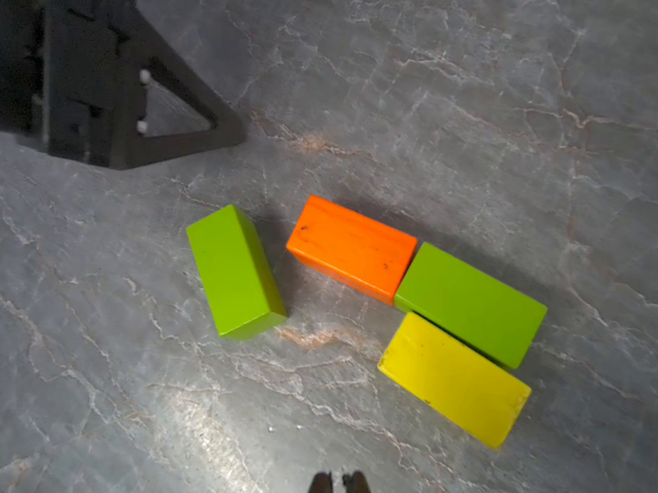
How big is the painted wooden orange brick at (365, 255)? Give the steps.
Real span ≈ 5.9 cm
Opposite edges: (295, 226), (404, 272)
Span in pixels = sqrt((404 - 295)^2 + (272 - 226)^2) = 118 px
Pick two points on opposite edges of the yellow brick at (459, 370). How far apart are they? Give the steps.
Real span ≈ 2.9 cm
Opposite edges: (434, 408), (473, 350)
Span in pixels = sqrt((473 - 434)^2 + (408 - 350)^2) = 70 px
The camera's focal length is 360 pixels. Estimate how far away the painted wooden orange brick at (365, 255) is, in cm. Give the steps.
Depth = focal length * real span / span in pixels = 360 * 5.9 / 118 = 18.0 cm
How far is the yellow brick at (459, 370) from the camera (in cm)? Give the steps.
Depth = focal length * real span / span in pixels = 360 * 2.9 / 70 = 14.9 cm
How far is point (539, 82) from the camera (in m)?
0.203
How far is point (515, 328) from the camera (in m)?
0.155
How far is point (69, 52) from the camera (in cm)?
13.5
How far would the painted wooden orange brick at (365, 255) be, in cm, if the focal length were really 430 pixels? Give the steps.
Depth = focal length * real span / span in pixels = 430 * 5.9 / 118 = 21.5 cm
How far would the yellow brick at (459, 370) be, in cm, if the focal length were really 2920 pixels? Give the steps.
Depth = focal length * real span / span in pixels = 2920 * 2.9 / 70 = 121.0 cm
